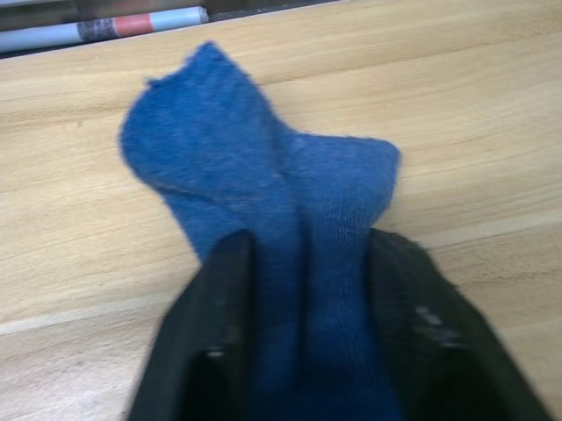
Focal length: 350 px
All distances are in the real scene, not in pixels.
Input: What's the distance between pixel x=65, y=371 and pixel x=295, y=339? Round it.
Output: Roughly 3 inches.
Input: How far away from the viewer does pixel x=295, y=339 sit? Round it.
Output: The depth is 3 inches.
Input: What's the depth of pixel x=51, y=238 in this frame? Round it.
Output: The depth is 4 inches.
Input: How far into the scene is pixel x=188, y=33, counting from the camera? Round it.
Output: 6 inches or so.
Input: i need the depth for pixel x=443, y=181
Round it.
Output: It's about 5 inches away.
Input: Depth reading at pixel x=272, y=263? Round it.
Output: Looks like 4 inches.
Input: what depth is pixel x=525, y=273 at
Round it.
Output: Pixel x=525, y=273 sits about 4 inches away.
